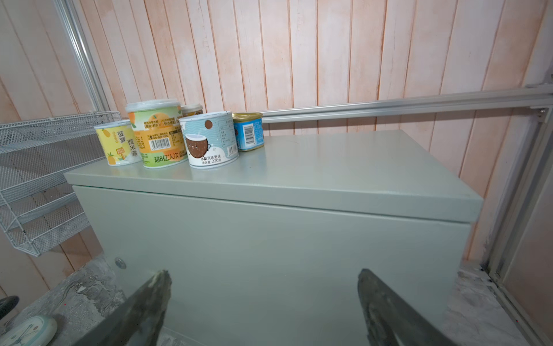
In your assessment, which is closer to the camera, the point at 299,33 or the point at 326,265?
the point at 326,265

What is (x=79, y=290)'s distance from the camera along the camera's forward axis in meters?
0.549

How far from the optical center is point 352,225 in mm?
175

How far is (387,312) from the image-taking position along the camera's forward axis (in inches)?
2.93

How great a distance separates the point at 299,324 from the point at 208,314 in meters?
0.162

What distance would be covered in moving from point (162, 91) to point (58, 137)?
0.310 m

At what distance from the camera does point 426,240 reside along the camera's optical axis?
157 mm

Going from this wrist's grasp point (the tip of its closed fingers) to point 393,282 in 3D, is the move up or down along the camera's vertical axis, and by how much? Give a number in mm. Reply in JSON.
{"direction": "down", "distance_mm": 50}

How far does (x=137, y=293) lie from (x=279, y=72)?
1.769ft

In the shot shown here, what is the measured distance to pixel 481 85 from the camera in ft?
1.294

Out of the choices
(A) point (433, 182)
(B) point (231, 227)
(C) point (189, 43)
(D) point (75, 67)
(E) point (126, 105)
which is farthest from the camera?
(D) point (75, 67)

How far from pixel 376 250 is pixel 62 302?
77.5cm

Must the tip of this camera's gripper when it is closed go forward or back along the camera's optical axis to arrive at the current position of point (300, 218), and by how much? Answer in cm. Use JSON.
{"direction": "forward", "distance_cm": 9.8}

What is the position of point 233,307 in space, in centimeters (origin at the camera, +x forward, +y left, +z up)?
(29.0, 4.4, -19.5)

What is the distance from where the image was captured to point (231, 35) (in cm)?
52.8

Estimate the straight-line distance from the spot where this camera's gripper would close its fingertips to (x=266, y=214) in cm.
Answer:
11.1

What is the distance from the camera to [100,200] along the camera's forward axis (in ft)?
1.047

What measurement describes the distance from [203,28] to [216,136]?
455 mm

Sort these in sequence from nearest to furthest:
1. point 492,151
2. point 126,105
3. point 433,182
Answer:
point 433,182
point 126,105
point 492,151

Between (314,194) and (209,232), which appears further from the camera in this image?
(209,232)

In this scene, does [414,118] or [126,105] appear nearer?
[126,105]

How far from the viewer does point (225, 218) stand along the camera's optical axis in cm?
22.9

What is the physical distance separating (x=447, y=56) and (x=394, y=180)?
0.416 meters

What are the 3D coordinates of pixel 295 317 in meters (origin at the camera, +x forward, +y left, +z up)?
(0.248, -0.042, -0.179)

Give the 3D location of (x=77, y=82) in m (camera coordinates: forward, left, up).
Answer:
(0.662, 0.637, 0.277)

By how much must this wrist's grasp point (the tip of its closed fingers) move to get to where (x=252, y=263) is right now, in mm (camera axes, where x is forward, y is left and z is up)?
(147, 12, -61)

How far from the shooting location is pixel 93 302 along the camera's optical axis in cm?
50.7
